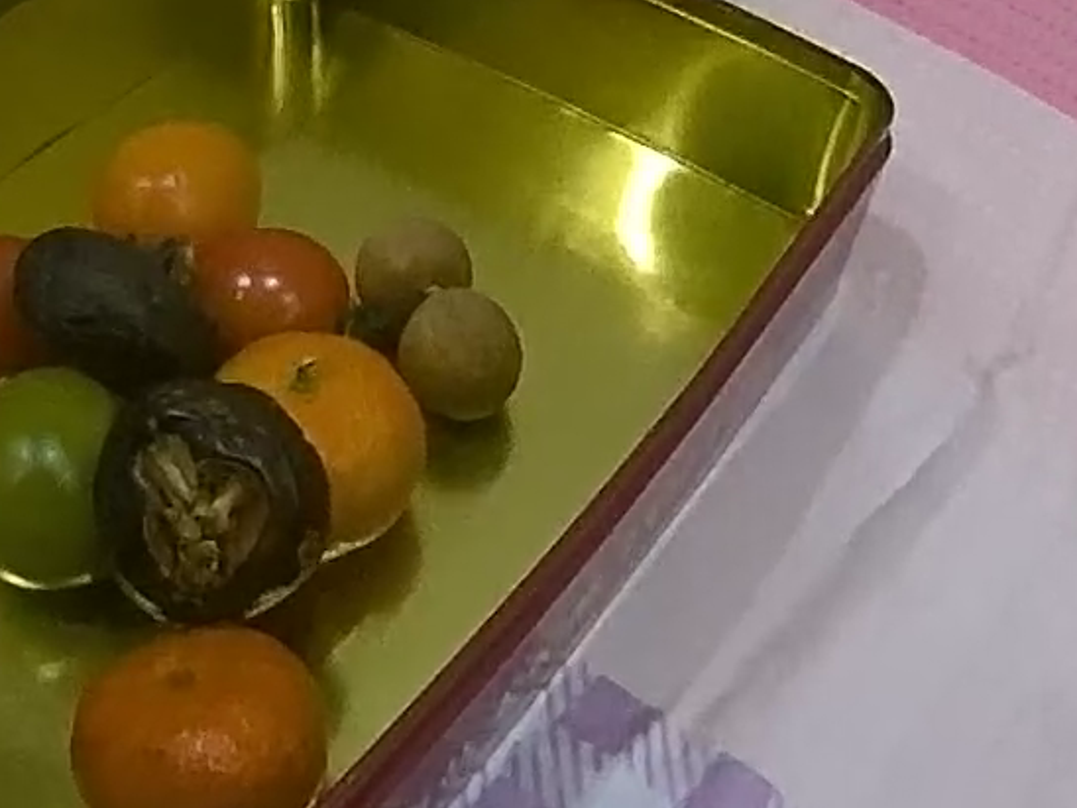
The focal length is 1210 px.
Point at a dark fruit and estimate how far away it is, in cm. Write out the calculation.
Position in the image: (209, 490)
Edge pixels: (213, 382), (213, 622)
Size in the image = 622 - 382 = 240 px
Real size ≈ 3.6 cm
Distance = focal length × real size / size in the image = 1210 × 3.6 / 240 = 18.1 cm
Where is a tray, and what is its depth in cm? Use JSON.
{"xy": [645, 162], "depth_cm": 28.7}
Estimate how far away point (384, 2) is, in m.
0.308
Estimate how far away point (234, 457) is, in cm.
17.5
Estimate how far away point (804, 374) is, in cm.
25.2
